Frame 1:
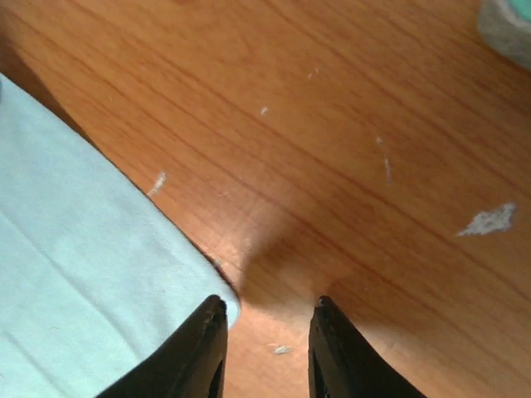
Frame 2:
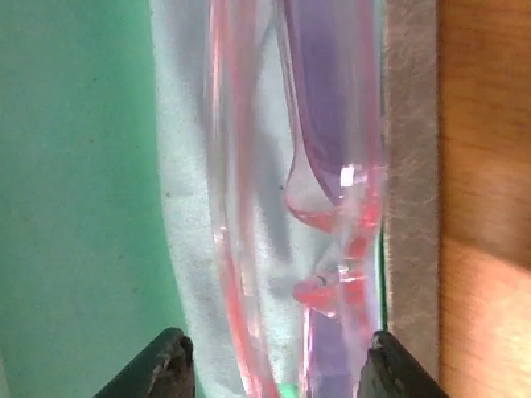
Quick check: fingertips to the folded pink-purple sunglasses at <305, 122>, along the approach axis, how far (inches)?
1.0 inches
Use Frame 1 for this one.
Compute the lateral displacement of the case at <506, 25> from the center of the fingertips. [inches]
Right by 1.7 inches
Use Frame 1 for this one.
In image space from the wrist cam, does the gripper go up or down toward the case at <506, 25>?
Up
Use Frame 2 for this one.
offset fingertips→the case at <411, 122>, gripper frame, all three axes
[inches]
Right by 0.9 inches; up by 1.5 inches; forward by 0.7 inches
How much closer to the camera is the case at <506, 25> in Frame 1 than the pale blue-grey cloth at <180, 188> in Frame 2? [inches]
2.6 inches
